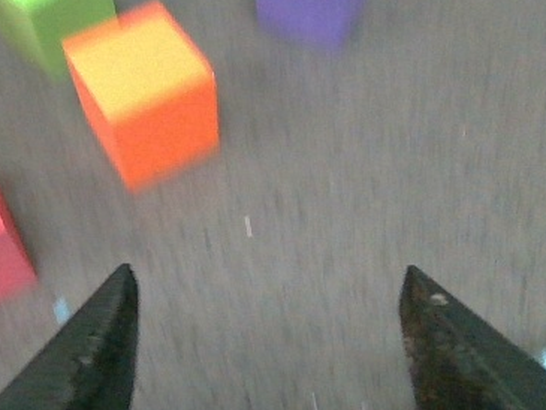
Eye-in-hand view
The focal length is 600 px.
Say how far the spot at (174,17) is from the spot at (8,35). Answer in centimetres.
12.2

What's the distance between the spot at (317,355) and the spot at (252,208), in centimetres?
9.2

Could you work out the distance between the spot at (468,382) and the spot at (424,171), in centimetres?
30.0

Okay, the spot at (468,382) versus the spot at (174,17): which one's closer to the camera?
spot at (468,382)

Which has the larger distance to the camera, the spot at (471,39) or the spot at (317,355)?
spot at (471,39)

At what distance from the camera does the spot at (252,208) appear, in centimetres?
34.4

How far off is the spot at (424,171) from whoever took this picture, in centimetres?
37.1

